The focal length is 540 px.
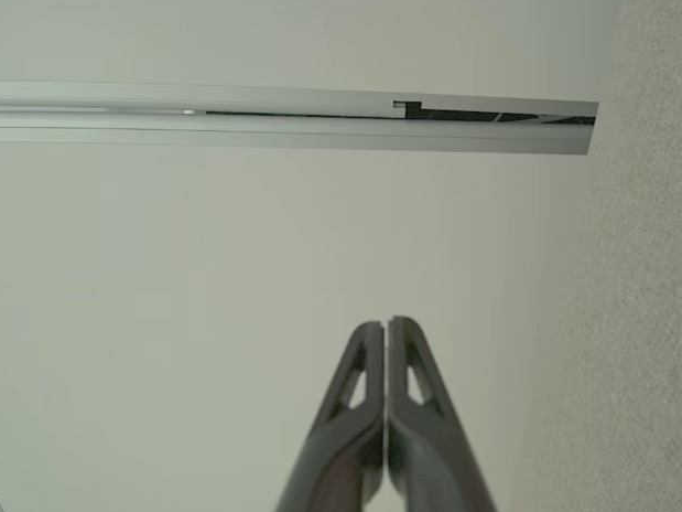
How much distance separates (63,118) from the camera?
2.005 ft

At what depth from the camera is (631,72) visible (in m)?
0.29

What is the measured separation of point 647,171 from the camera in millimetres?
261

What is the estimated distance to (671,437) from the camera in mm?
216

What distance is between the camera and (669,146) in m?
0.24

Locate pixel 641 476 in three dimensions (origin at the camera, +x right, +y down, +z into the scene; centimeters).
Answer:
(14.0, 10.2, 23.7)

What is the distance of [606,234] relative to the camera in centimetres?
30.7

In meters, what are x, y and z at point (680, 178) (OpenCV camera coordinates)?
(0.149, -0.035, 0.230)

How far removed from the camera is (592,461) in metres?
0.30

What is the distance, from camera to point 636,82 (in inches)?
11.23

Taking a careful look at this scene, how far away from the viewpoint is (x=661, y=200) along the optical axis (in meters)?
0.24

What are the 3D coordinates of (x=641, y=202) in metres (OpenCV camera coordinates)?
(0.152, -0.027, 0.265)
